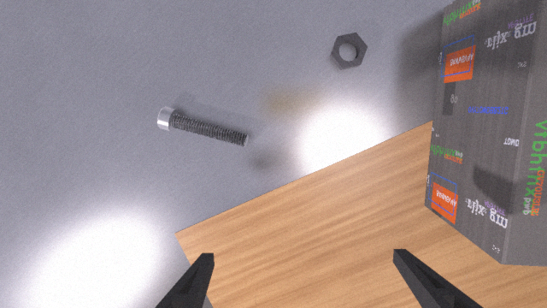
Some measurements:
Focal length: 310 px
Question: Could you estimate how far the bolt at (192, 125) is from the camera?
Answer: 16.5cm

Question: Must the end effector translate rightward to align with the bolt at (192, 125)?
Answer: no

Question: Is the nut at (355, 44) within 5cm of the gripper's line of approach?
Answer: no

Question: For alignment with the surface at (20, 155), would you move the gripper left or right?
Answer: left

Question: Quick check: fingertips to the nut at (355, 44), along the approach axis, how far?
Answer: 6.9cm

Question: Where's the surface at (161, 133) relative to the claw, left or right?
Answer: left

